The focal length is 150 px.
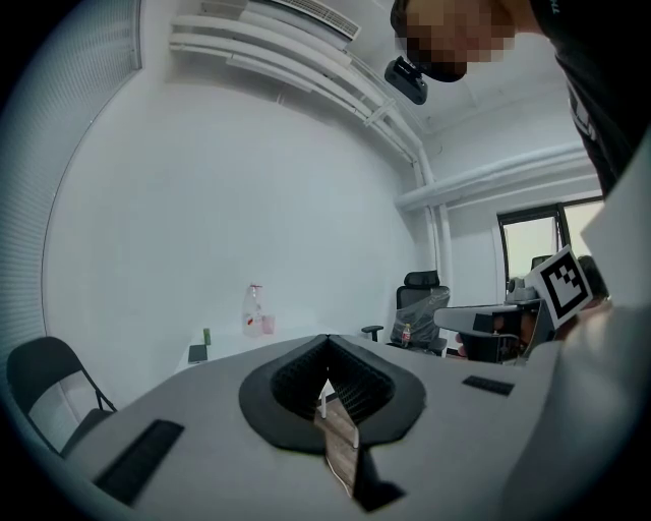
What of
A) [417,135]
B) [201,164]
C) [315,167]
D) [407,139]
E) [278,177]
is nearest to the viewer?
[201,164]

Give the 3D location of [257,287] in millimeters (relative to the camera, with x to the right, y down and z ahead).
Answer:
(-400, 164, 839)

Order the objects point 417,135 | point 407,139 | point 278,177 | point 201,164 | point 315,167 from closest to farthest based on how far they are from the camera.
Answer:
point 201,164 < point 278,177 < point 315,167 < point 407,139 < point 417,135

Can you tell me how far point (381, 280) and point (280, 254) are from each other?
42.11 inches

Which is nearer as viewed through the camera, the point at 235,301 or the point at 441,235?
the point at 235,301

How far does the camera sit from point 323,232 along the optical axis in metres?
1.172

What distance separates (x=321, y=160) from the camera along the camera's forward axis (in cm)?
123.6

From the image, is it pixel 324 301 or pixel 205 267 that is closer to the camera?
pixel 205 267

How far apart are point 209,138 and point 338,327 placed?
1.677 metres

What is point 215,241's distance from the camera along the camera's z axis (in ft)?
2.447

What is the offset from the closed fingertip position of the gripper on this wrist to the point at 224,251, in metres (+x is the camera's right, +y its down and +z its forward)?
(-0.586, -0.095, 0.662)

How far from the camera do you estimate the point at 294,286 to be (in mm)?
997

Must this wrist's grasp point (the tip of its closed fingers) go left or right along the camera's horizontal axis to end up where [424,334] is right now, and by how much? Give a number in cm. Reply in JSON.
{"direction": "right", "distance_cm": 80.7}

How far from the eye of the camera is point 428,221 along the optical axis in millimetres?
1759

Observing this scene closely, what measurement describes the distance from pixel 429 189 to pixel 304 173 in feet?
4.573

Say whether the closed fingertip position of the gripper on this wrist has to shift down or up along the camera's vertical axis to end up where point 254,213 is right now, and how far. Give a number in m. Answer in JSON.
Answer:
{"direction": "up", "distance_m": 0.342}

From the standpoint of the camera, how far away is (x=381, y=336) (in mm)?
1476

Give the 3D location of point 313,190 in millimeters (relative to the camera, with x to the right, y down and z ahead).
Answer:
(-103, -545, 1157)

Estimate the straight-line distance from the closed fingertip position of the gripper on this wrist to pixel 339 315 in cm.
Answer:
114.7

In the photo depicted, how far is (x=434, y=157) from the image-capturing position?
5.357 ft

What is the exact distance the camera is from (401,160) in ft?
7.022

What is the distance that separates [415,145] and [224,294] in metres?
2.538

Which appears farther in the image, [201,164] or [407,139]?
[407,139]

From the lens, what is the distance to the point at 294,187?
106.2cm

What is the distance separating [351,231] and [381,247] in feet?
1.502

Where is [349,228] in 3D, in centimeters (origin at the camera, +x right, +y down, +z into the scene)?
(20.0, -27.3, 133.4)

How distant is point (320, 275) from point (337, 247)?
0.272 meters
